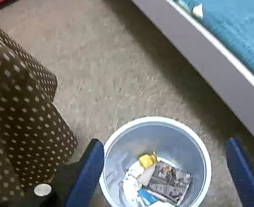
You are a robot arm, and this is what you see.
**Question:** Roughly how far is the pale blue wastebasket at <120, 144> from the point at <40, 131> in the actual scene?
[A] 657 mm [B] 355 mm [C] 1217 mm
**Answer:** B

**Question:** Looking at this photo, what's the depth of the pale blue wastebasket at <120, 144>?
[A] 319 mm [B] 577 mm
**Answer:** B

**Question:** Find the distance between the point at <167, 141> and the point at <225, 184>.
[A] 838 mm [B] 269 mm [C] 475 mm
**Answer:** B

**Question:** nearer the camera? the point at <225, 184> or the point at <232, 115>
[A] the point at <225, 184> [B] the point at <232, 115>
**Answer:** A

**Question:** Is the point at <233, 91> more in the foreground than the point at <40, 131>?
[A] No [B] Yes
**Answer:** A

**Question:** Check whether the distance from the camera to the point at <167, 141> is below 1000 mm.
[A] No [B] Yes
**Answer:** B

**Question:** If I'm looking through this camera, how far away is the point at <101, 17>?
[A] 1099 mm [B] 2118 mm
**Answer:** A

